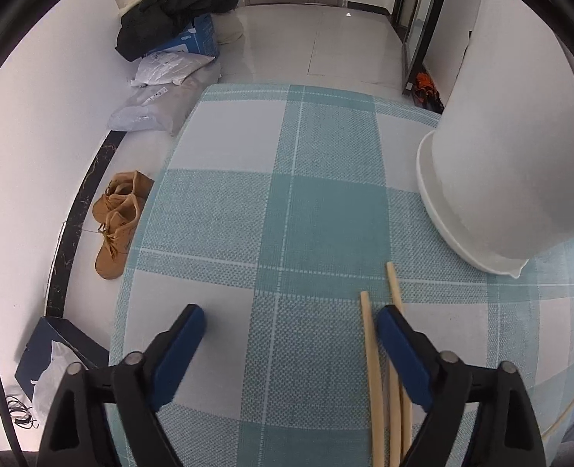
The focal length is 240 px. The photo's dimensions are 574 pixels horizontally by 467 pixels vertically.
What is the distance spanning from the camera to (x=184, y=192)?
0.466ft

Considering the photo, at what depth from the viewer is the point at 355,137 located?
157 mm

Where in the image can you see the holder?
(500, 149)

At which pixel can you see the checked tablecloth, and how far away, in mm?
(291, 199), 138 mm

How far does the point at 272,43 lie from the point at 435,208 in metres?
1.341

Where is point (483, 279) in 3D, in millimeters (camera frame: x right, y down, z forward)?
(128, 28, 115)

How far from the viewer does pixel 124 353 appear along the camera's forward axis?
10.4cm

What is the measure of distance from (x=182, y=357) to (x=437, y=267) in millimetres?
141

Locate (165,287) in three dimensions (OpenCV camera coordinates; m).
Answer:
(-0.068, 0.030, 0.120)

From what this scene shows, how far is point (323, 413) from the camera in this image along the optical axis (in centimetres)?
9.4

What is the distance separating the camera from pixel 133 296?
11.7 cm

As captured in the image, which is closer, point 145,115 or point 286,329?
point 286,329

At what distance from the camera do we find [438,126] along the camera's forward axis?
4.44 inches

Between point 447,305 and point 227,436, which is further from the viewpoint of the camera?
point 447,305

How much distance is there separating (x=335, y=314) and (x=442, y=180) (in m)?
0.093

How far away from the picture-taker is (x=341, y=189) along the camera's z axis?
141mm

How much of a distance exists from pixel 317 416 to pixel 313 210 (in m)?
0.113

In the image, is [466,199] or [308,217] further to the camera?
[308,217]

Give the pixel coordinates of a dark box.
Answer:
[38,351]

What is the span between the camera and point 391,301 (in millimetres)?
115
